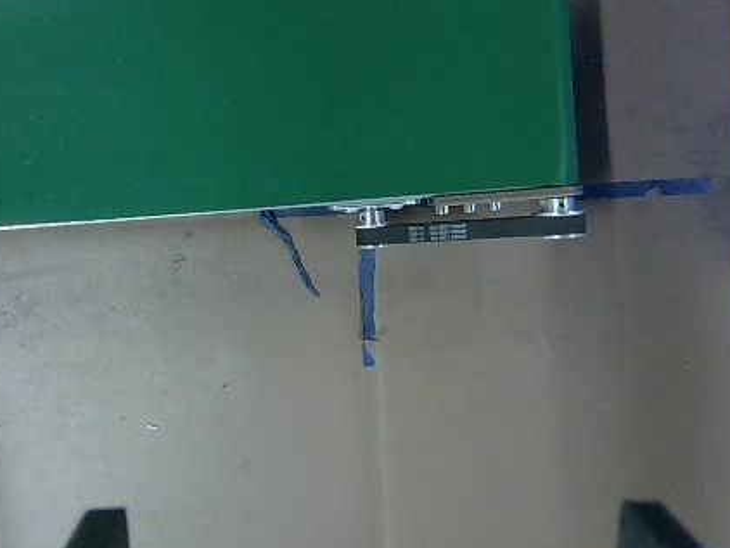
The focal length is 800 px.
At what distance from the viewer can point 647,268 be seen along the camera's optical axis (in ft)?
1.669

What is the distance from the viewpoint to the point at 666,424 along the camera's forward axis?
1.704 feet

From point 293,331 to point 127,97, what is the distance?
0.579ft

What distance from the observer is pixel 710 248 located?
50.8 cm

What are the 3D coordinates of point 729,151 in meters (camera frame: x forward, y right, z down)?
(0.502, 0.221, -0.075)

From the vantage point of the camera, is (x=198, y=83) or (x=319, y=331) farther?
(x=319, y=331)

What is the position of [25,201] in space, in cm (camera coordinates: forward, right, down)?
(41.9, -18.2, -3.9)

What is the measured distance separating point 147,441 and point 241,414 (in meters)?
0.062

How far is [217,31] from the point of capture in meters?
0.416

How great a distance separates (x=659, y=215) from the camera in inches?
19.89

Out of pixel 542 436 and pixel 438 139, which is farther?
pixel 542 436

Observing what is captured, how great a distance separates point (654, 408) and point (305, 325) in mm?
223

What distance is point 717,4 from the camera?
493 mm

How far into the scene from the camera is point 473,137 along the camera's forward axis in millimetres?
424

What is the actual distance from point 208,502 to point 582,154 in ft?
1.048

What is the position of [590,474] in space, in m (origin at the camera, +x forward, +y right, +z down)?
(0.521, 0.140, 0.125)

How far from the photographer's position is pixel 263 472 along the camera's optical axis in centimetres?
51.4

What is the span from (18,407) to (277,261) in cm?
19.1

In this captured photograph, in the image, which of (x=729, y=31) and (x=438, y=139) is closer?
(x=438, y=139)

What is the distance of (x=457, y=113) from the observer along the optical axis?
423mm

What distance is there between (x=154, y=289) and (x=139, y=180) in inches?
3.94
